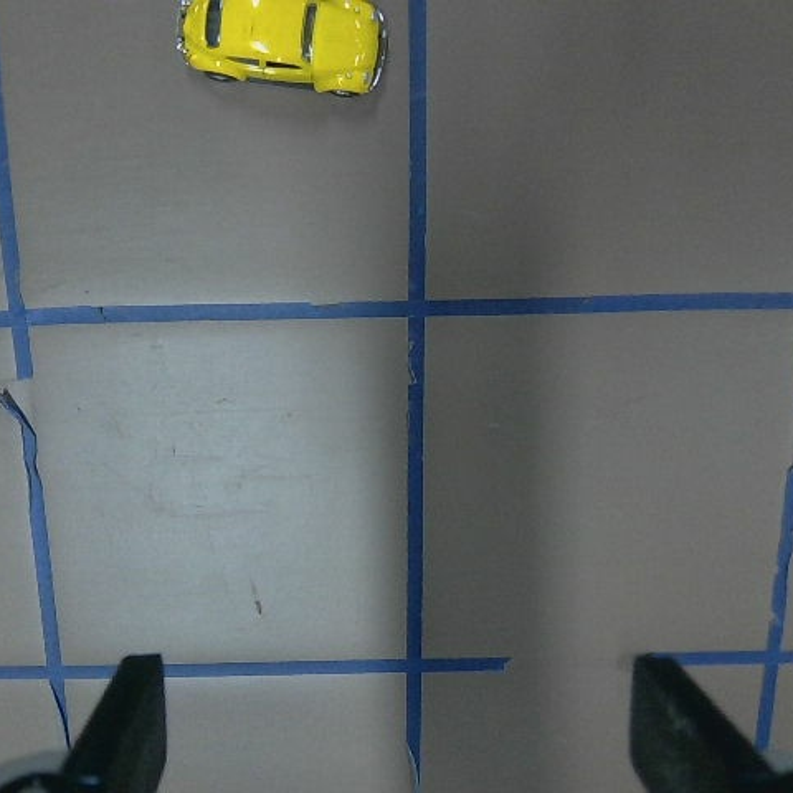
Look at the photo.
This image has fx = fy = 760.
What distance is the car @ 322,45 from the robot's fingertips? 13.9 in
